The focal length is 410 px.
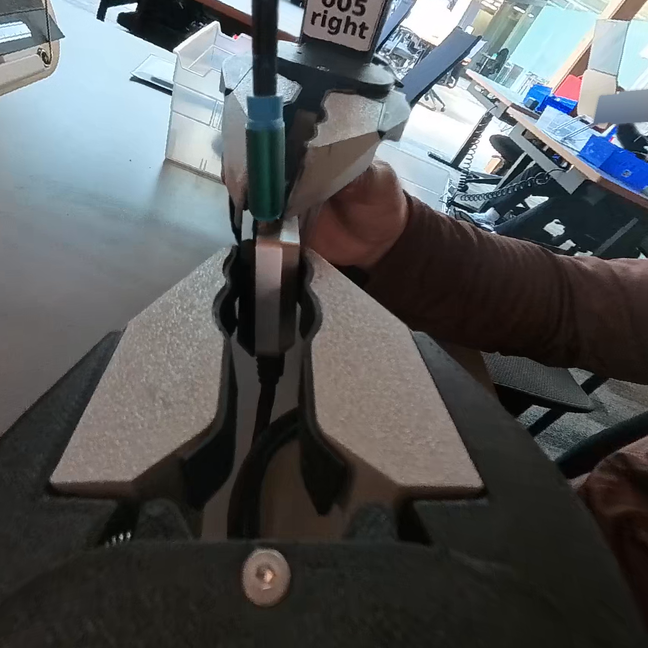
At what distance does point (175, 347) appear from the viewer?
87mm

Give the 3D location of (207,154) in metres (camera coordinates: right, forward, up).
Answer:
(-0.120, 0.393, 0.173)

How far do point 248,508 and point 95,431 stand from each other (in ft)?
0.501

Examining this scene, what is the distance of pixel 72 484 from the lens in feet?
0.201

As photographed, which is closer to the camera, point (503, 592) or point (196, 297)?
point (503, 592)

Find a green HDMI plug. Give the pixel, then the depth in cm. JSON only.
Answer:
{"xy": [264, 170], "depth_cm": 10.8}

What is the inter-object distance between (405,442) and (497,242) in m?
0.334

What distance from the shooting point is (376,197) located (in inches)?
9.30

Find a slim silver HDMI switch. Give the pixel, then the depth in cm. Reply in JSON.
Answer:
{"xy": [273, 303], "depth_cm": 11.3}

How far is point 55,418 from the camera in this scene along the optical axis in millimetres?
70

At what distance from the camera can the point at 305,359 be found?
8.8 centimetres

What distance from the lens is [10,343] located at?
19.8 centimetres

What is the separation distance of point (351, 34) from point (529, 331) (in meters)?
0.277

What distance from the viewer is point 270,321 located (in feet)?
0.376

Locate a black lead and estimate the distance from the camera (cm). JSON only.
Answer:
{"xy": [259, 410], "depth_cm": 16.9}

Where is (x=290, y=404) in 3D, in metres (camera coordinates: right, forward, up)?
(-0.023, 0.264, -0.050)

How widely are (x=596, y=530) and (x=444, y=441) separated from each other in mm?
22

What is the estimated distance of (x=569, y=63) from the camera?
374.4cm

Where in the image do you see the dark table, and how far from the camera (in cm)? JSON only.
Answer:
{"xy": [18, 223], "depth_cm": 25.2}
